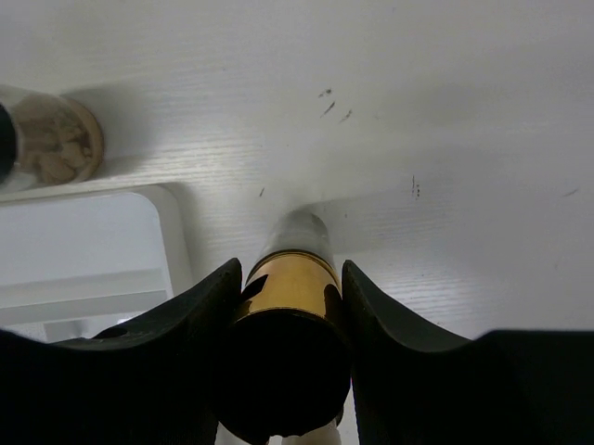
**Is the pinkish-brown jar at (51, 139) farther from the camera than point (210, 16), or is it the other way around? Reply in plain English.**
Point (210, 16) is farther.

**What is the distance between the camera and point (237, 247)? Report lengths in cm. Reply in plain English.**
It's roughly 28.9 cm from the lens.

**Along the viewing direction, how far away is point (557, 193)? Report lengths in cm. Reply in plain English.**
Maybe 28.1 cm.

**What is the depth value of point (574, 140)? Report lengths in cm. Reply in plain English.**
27.3 cm or so.

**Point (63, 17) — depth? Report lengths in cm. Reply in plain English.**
Estimated at 25.5 cm.

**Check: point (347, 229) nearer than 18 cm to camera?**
No.

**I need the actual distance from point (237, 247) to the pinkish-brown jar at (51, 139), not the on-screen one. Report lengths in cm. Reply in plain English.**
The distance is about 14.1 cm.

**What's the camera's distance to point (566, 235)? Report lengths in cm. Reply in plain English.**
Estimated at 28.7 cm.

